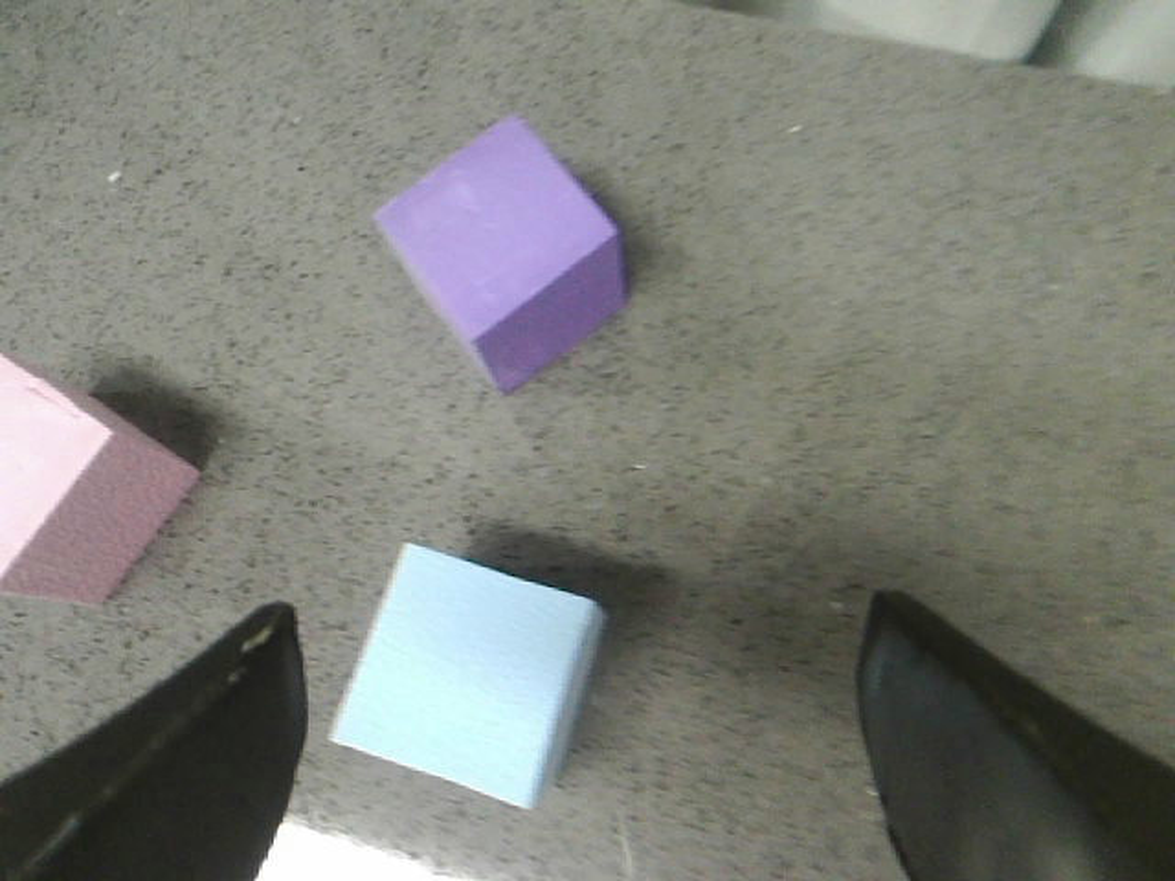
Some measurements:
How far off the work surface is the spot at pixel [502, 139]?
6.1 cm.
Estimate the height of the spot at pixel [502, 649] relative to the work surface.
6.2 cm.
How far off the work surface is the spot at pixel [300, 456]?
0.0 cm.
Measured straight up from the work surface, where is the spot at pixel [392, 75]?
0.0 cm.
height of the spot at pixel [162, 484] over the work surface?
1.9 cm.
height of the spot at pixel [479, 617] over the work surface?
6.2 cm.
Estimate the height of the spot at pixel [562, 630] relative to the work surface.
6.2 cm.
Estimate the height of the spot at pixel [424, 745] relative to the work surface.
6.2 cm.
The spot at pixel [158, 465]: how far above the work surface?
2.8 cm.
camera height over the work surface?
32.6 cm.
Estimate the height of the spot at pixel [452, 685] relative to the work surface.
6.2 cm.
